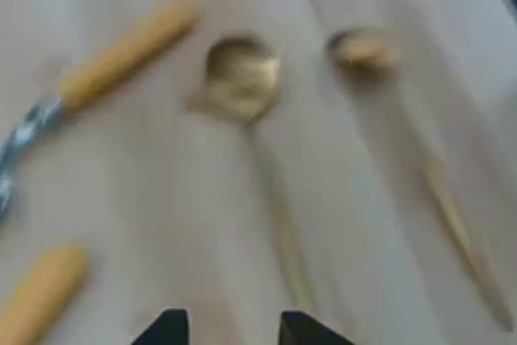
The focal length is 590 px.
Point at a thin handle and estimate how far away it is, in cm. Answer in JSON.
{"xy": [435, 174], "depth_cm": 29.2}
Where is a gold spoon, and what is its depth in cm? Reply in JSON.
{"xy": [243, 64], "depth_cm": 27.8}
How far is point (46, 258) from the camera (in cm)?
22.5
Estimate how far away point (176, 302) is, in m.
0.233
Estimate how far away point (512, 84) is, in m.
0.334
